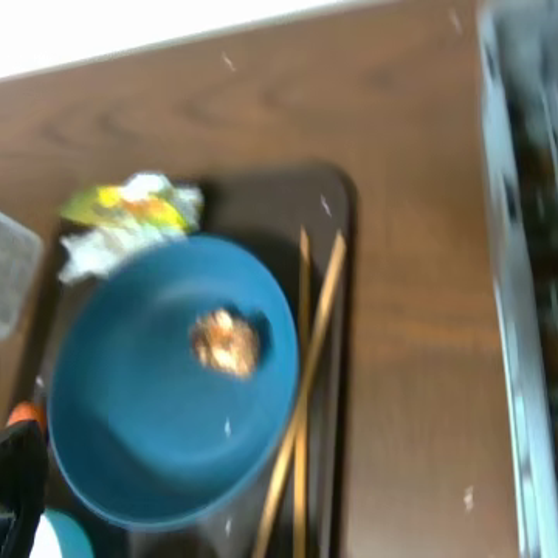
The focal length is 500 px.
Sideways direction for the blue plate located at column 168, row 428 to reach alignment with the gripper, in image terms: right.
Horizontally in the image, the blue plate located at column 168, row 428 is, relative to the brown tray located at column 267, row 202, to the left.
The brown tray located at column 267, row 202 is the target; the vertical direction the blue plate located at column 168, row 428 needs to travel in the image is up.
